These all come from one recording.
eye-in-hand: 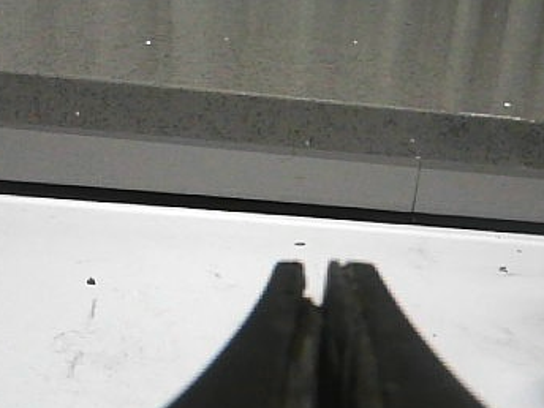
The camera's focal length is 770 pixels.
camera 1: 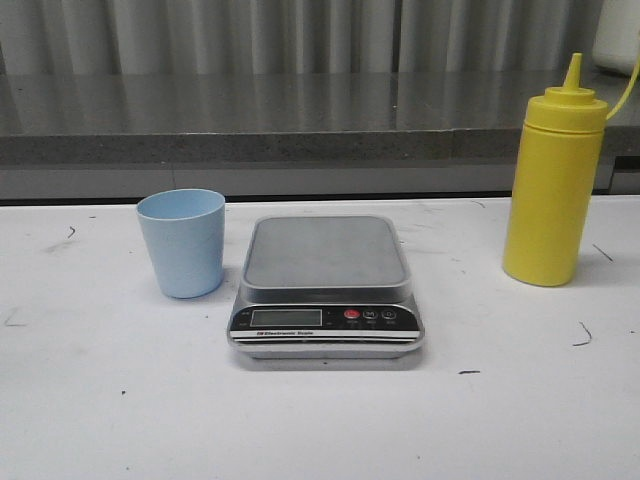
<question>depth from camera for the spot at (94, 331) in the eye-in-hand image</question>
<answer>45.5 cm</answer>
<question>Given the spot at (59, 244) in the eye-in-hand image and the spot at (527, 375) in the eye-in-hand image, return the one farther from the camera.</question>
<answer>the spot at (59, 244) in the eye-in-hand image</answer>
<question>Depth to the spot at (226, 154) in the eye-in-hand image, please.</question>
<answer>58.9 cm</answer>
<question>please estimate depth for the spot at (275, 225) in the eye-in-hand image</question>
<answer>58.8 cm</answer>
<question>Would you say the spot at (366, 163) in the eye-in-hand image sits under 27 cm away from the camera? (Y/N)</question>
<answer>N</answer>
